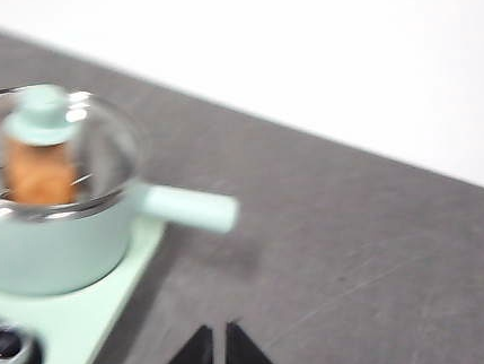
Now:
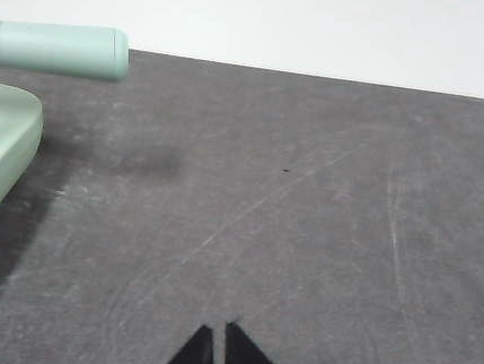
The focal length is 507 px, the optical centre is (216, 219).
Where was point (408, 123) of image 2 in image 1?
[465, 235]
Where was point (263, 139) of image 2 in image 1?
[330, 240]
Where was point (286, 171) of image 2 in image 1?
[341, 280]
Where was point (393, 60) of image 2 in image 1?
[470, 160]
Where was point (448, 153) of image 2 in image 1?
out of view
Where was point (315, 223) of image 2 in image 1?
[352, 342]
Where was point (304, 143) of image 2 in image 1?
[364, 248]
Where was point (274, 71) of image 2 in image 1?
[358, 151]
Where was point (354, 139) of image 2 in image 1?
[409, 250]
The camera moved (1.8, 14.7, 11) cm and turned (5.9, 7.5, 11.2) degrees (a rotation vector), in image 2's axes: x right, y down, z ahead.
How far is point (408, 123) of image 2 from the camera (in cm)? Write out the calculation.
Match in image 1: (465, 235)
Lens distortion: small
Corrected for the turn = (465, 235) rotated by (-5.9, -7.5, -11.2) degrees = (392, 245)
Shift in y = 245 − 123 = 122 px
Pixels from centre = 245 − 219 = 26 px
Depth = (focal length × move down − pixels from centre × move ahead) ÷ shift = (507 × 14.7 − 26 × 11) ÷ 122 = (7452.9 − 286) ÷ 122 = 7166.9 ÷ 122 = 58.7 cm
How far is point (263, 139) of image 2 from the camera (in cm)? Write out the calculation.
Match in image 1: (330, 240)
Lens distortion: small
Corrected for the turn = (330, 240) rotated by (-5.9, -7.5, -11.2) degrees = (270, 276)
Shift in y = 276 − 139 = 137 px
Pixels from centre = 276 − 219 = 57 px
Depth = (focal length × move down − pixels from centre × move ahead) ÷ shift = (507 × 14.7 − 57 × 11) ÷ 137 = (7452.9 − 627) ÷ 137 = 6825.9 ÷ 137 = 49.8 cm
